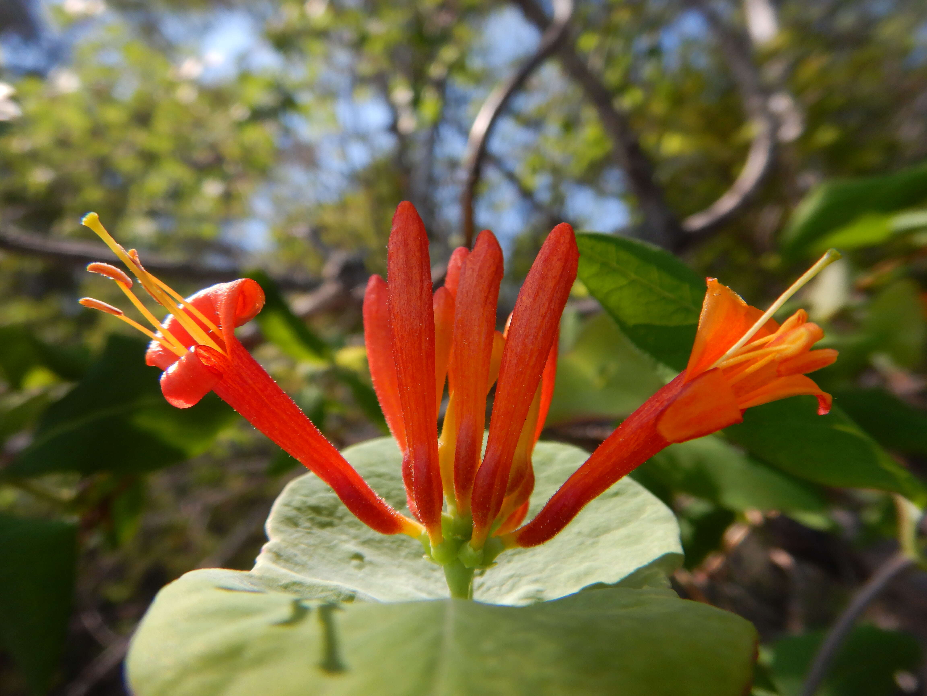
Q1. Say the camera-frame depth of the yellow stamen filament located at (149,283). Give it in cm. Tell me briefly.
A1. 5.3 centimetres from the camera.

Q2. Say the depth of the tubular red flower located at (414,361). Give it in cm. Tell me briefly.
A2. 5.0 centimetres from the camera.

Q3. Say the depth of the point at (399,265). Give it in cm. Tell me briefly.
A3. 5.1 centimetres from the camera.

